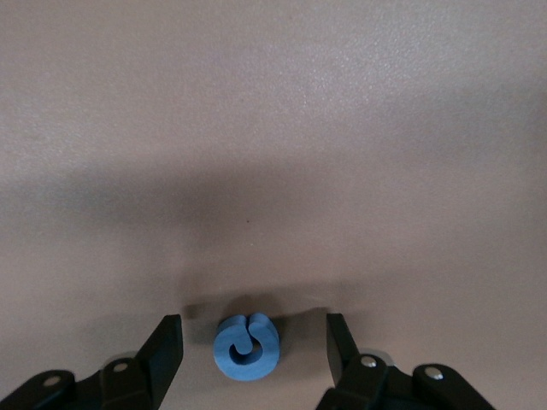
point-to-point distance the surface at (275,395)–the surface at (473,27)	19.0 centimetres
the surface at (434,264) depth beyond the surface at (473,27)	2.1 centimetres
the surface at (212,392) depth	16.6 centimetres
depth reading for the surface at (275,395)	16.7 centimetres
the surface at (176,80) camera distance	13.4 centimetres
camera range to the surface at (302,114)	13.8 centimetres
